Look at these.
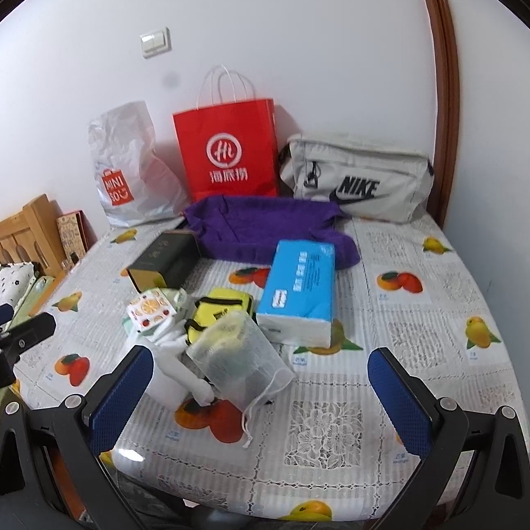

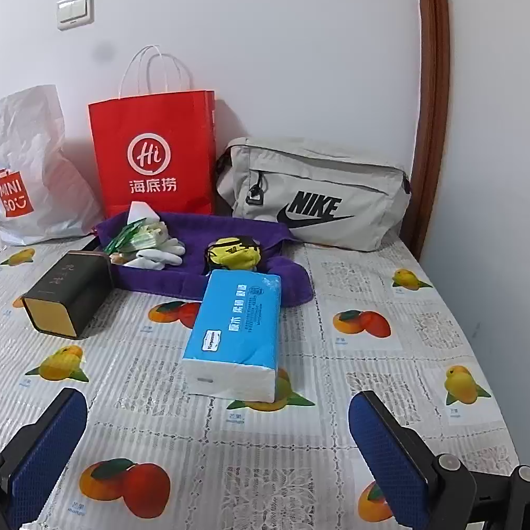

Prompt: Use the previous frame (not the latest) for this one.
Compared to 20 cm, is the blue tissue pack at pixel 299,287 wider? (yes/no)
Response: No

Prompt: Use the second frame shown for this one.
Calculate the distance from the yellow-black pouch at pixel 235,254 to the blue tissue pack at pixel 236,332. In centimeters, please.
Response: 16.3 cm

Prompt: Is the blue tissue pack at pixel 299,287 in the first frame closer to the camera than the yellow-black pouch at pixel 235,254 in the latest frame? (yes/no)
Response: Yes

